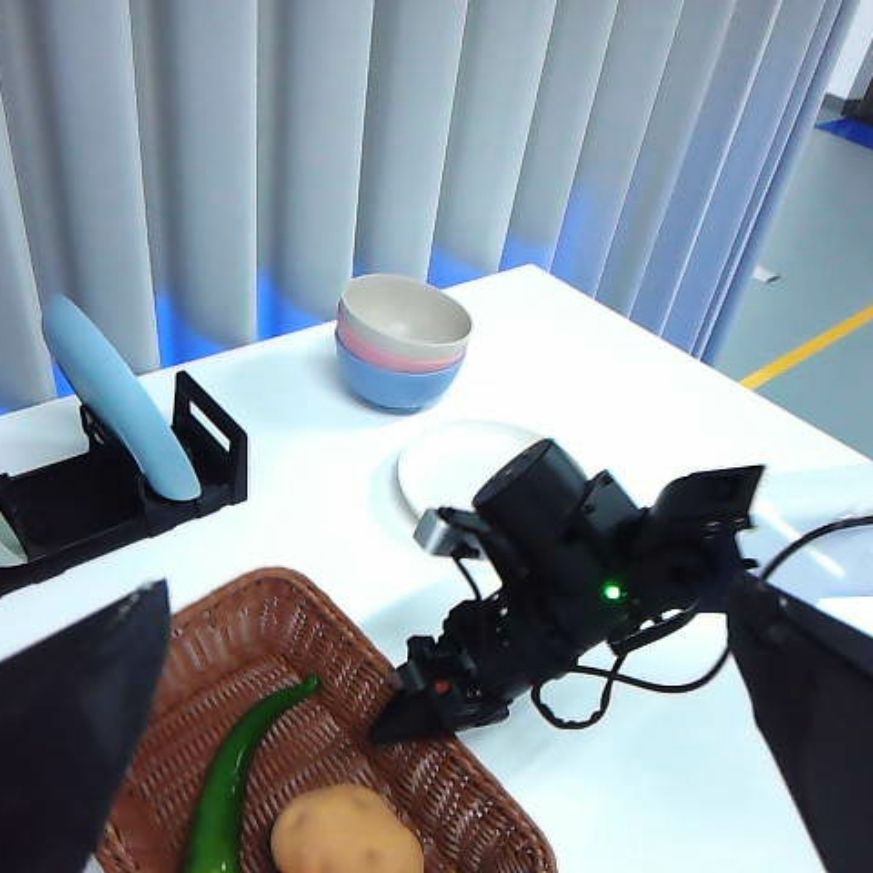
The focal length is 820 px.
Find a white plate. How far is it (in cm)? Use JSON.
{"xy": [444, 468], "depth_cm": 85.6}
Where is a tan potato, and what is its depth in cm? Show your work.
Location: (339, 828)
Endpoints: (273, 828), (406, 828)
Span in pixels = 406 - 273 = 133 px
Real span ~ 7.6 cm
Depth = focal length * real span / span in pixels = 820 * 7.6 / 133 = 46.9 cm
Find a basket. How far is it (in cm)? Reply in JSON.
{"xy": [262, 632], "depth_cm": 62.6}
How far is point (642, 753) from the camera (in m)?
0.636
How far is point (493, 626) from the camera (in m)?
0.494
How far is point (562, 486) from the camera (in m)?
0.455
